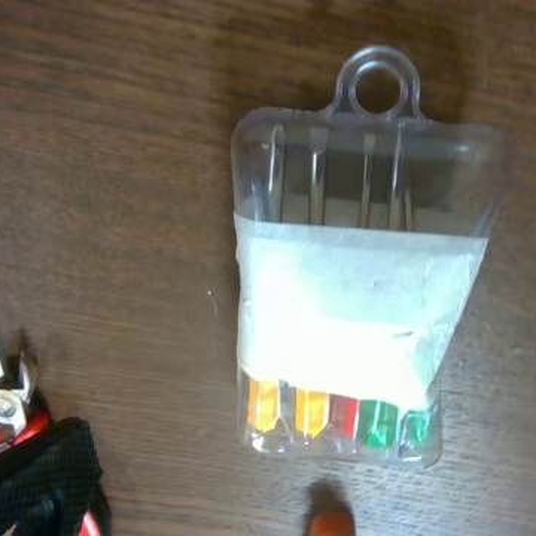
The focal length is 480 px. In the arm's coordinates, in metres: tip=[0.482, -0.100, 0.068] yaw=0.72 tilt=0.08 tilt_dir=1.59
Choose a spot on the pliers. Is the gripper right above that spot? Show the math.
Pliers: pixel (9, 417)
Going straight down, the gripper lands at: (314, 342)
Gap right in the picture ~ -0.108 m
Gap up in the picture ~ -0.045 m
Picture right, in the arm's axes = (cos(yaw), sin(yaw)) = (cos(0.72), sin(0.72)) = (0.752, 0.659)
Picture up, in the arm's axes = (-sin(yaw), cos(yaw)) = (-0.659, 0.752)
Move = gap right * picture right + gap up * picture up = -0.108 * (0.752, 0.659) + (-0.045) * (-0.659, 0.752) = (-0.052, -0.105) m
New position = tip + move = (0.482, -0.100) + (-0.052, -0.105) = (0.430, -0.205) m
Distance to move = sqrt((-0.052)**2 + (-0.105)**2) = 0.117 m
Lined up (within 0.02 m)? 0.117 >= 0.02, so no
